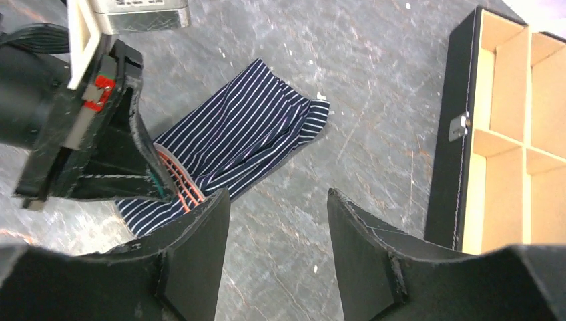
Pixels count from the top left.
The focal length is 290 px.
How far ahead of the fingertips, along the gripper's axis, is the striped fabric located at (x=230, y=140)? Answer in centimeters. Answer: 11cm
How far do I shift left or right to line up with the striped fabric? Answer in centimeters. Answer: left 5cm
